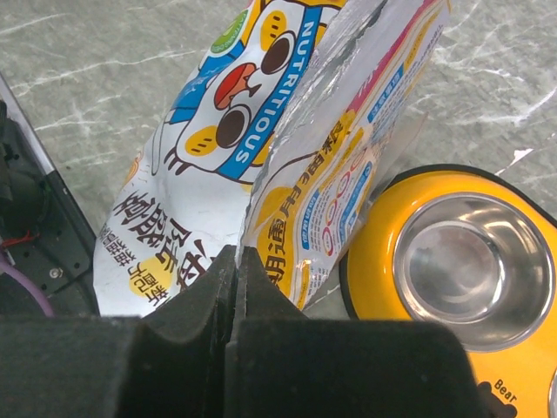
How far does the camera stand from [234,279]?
10.7cm

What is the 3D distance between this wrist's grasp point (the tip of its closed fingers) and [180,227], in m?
0.046

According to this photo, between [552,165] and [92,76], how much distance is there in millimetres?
509

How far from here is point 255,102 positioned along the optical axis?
203mm

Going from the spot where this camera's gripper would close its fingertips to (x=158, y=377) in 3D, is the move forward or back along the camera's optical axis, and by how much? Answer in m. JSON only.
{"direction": "back", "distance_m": 0.109}

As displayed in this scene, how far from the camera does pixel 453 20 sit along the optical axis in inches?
17.06

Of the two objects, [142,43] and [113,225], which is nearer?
[113,225]

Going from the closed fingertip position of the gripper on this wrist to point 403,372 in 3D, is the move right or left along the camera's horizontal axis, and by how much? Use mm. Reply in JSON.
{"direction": "right", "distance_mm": 26}

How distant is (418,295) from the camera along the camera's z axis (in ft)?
1.203

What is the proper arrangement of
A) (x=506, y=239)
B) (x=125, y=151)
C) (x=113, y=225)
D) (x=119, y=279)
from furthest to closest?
(x=125, y=151), (x=506, y=239), (x=113, y=225), (x=119, y=279)

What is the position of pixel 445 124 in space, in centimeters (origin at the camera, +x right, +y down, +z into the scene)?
(17.7, -9.1, 41.3)

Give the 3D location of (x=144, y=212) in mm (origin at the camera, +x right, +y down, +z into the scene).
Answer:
(-75, 2, 206)

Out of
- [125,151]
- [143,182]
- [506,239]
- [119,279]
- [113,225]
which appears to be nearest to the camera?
[119,279]

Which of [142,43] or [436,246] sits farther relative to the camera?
[142,43]

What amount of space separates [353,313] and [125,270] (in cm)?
25.6

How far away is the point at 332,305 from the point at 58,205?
30.2 cm

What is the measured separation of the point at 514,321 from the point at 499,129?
0.198m

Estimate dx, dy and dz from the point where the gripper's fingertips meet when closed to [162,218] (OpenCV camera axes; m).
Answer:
(-0.046, -0.013, 0.048)

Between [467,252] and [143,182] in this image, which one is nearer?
[143,182]

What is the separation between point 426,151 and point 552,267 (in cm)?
15.4

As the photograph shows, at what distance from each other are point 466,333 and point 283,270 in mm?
252

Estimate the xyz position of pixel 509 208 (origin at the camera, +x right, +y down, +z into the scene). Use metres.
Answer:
(0.208, 0.000, 0.354)

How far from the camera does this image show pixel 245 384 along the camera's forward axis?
1.18 inches

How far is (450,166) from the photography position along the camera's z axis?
0.401 m

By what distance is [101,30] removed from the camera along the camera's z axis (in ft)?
1.403

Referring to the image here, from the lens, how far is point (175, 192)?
193 millimetres

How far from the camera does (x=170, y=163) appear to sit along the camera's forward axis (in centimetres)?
21.0
